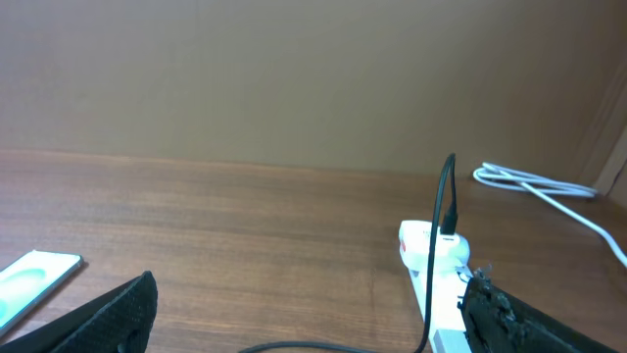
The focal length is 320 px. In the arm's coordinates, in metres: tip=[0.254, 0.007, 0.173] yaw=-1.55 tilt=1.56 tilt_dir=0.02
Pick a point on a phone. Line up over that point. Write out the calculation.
Phone: pixel (31, 277)
Spot straight below the gripper: below the picture
Error right in the picture: about -0.284 m
Error up in the picture: about 0.180 m
Picture right, in the arm's axes = (cos(yaw), sin(yaw)) = (cos(-1.55), sin(-1.55)) = (0.021, -1.000)
Picture up, in the arm's axes = (-sin(yaw), cos(yaw)) = (1.000, 0.021)
Move = error right * picture right + error up * picture up = -0.284 * (0.021, -1.000) + 0.180 * (1.000, 0.021) = (0.174, 0.288) m
New position = tip + move = (0.254, 0.007) + (0.174, 0.288) = (0.428, 0.295) m
Distance to move = sqrt(0.174^2 + 0.288^2) = 0.336 m
Lined up already (within 0.02 m)? 0.336 >= 0.02, so no
